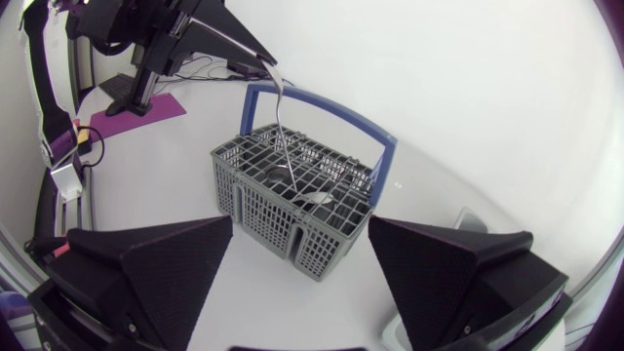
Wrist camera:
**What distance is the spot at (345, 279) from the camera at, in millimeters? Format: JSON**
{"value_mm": 297}

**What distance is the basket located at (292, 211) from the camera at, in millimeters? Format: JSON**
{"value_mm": 242}

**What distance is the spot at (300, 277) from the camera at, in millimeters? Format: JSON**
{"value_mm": 291}

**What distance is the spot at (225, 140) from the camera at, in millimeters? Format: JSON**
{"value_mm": 542}

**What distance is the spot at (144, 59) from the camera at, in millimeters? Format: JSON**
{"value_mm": 119}

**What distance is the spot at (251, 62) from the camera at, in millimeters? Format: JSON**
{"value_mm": 151}

